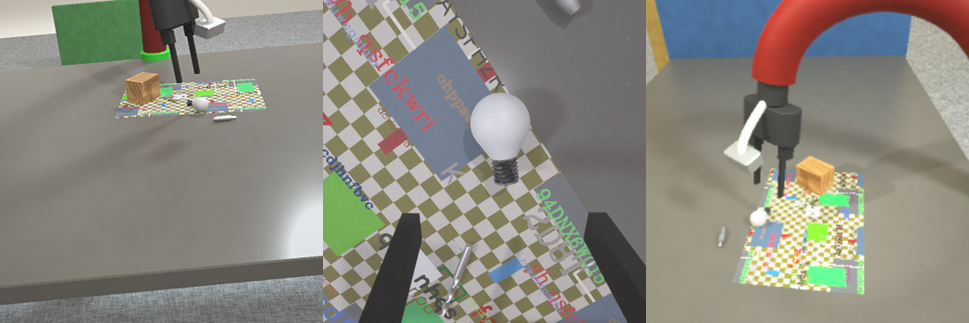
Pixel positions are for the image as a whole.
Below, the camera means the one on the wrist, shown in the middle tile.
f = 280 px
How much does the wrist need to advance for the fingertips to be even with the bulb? In the pointing direction, the distance still to close between the jaws and the bulb is 4.2 cm.
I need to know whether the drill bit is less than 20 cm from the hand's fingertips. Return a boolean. true
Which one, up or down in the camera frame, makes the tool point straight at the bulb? To line up on the bulb, the camera view shows the gripper should go up.
